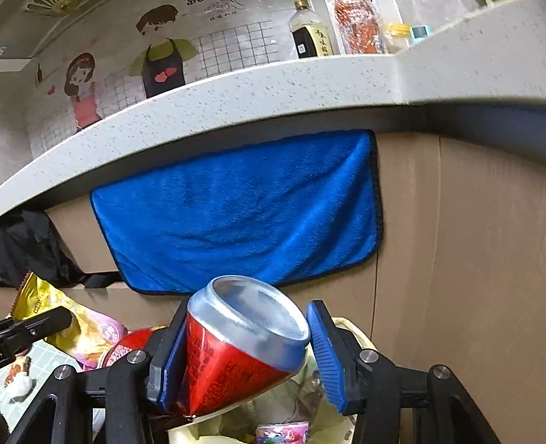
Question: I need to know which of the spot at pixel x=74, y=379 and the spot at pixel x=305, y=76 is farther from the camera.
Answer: the spot at pixel x=305, y=76

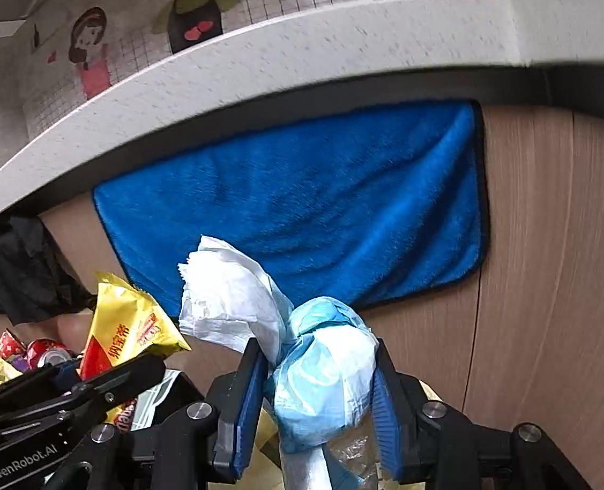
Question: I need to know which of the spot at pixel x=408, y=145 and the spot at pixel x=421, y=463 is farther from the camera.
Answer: the spot at pixel x=408, y=145

